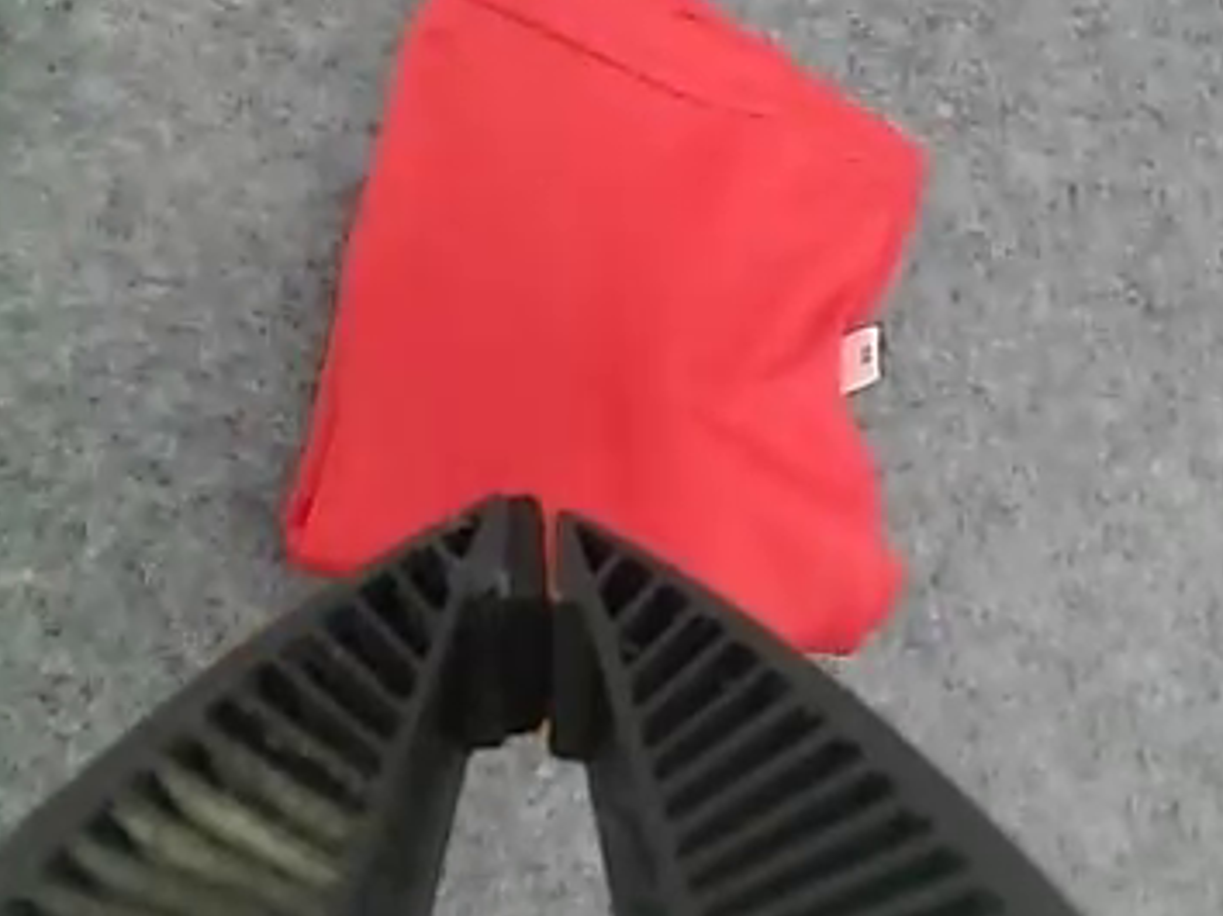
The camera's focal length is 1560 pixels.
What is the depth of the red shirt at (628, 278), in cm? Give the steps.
True span ≈ 12.5 cm
Edges: (349, 234), (871, 318)
Apparent span = √((871 − 349)² + (318 − 234)²) = 529 px
Distance from the camera = focal length × true span ÷ apparent span = 1560 × 12.5 ÷ 529 = 36.9 cm
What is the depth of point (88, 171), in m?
0.349
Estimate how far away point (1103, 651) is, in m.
0.430
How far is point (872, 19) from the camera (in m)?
0.473
